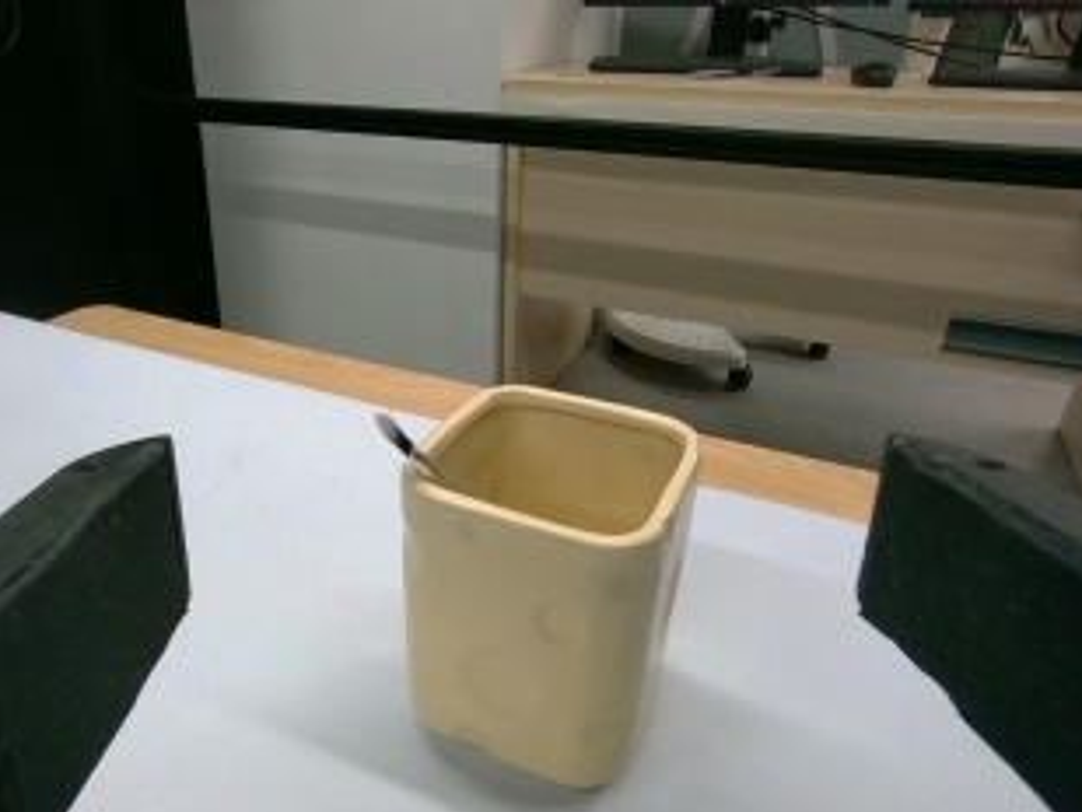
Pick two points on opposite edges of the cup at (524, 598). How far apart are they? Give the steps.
True size ≈ 12.3 cm
Edge pixels: (490, 750), (569, 398)
Apparent size = √((569 − 490)² + (750 − 398)²) = 361 px
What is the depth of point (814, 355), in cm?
206.5
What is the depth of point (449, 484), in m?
0.250
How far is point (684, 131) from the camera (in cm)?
100.6
